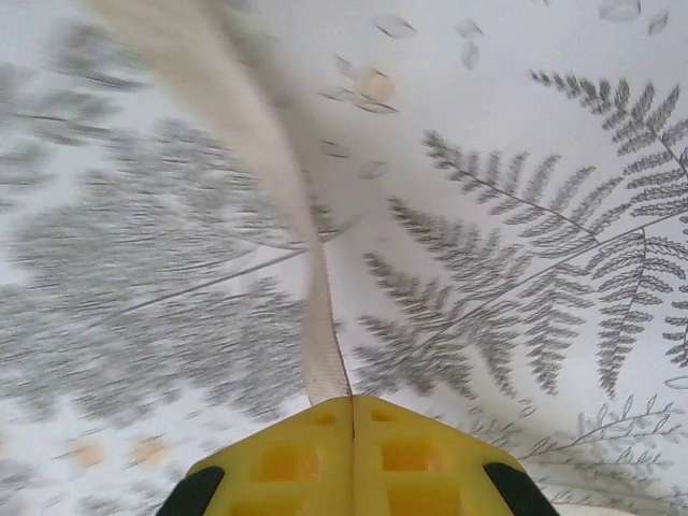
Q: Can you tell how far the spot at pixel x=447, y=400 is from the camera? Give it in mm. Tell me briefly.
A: Along the camera's viewing axis, the spot at pixel x=447, y=400 is 142 millimeters out.
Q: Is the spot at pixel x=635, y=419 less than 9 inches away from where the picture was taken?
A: Yes
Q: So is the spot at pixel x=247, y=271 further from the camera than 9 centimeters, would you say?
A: Yes
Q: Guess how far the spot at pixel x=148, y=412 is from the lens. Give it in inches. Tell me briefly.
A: The spot at pixel x=148, y=412 has a depth from the camera of 6.3 inches.
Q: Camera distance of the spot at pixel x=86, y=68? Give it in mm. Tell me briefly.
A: The camera is separated from the spot at pixel x=86, y=68 by 114 millimeters.
